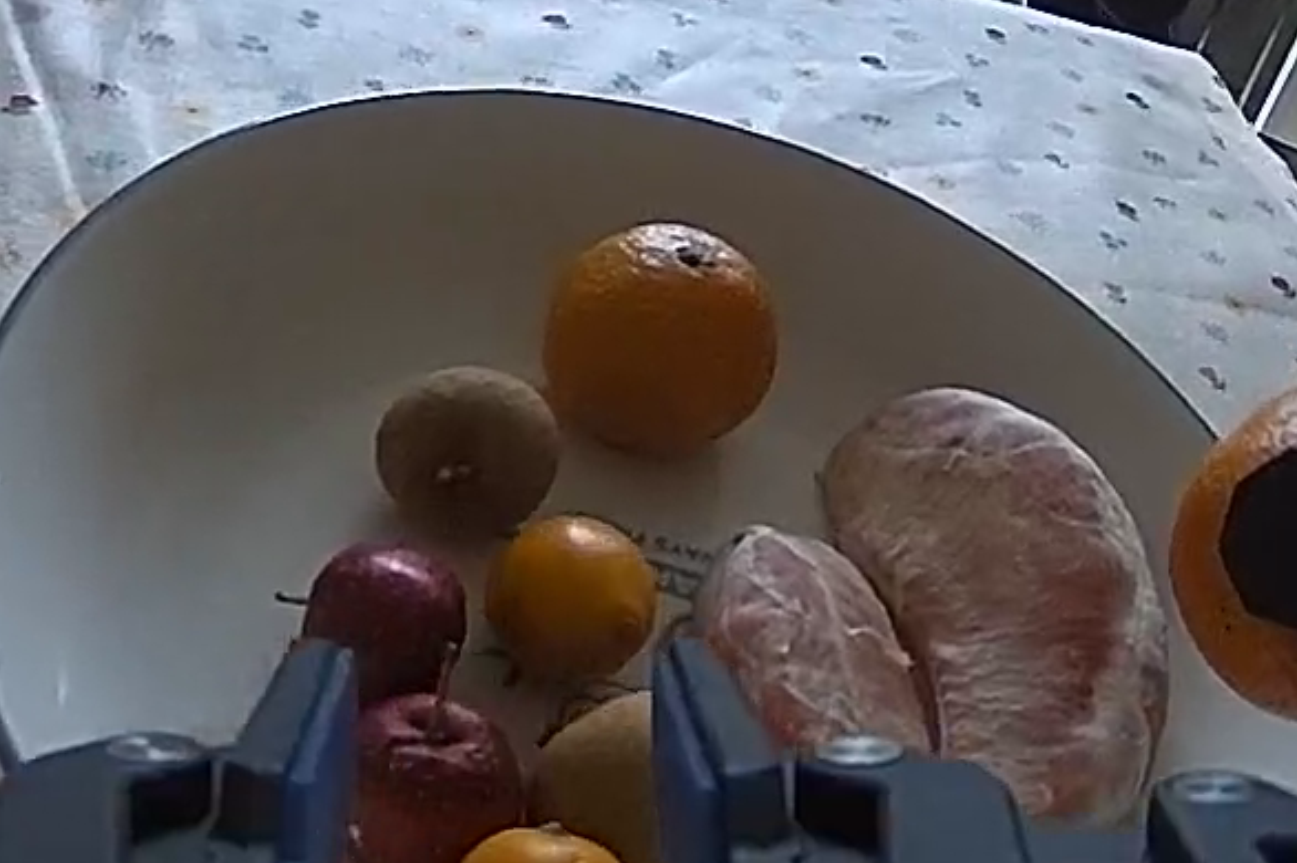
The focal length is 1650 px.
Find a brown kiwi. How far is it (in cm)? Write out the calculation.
Location: (463, 445)
Opposite edges: (386, 409), (547, 489)
Apparent size = √((547 - 386)² + (489 - 409)²) = 180 px
Actual size ≈ 2.7 cm
Distance from the camera = focal length · actual size / apparent size = 1650 · 2.7 / 180 = 24.8 cm
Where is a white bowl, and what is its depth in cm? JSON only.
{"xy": [180, 394], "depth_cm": 24.4}
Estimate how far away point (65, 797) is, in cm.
9.2
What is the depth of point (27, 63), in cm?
34.0
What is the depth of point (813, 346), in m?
0.29
